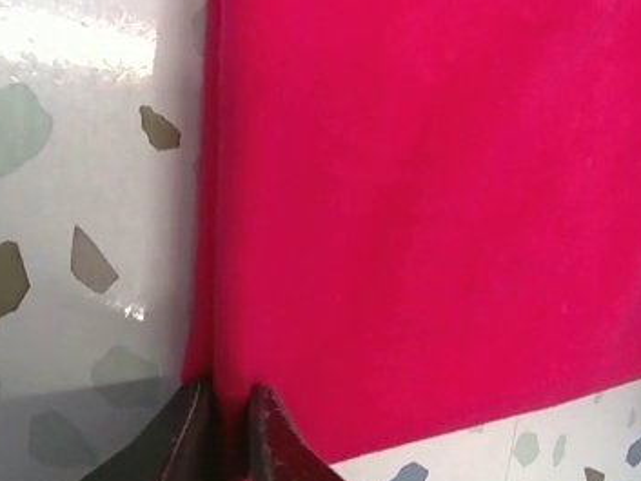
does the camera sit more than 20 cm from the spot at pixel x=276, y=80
No

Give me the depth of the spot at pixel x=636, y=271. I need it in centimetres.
About 22.7 cm

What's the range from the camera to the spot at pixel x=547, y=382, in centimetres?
About 21.4 cm

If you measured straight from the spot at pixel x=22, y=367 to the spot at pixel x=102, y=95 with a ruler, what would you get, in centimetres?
About 5.1 cm

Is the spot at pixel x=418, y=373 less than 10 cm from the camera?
No

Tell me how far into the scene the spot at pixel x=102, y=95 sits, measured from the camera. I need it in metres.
About 0.126 m

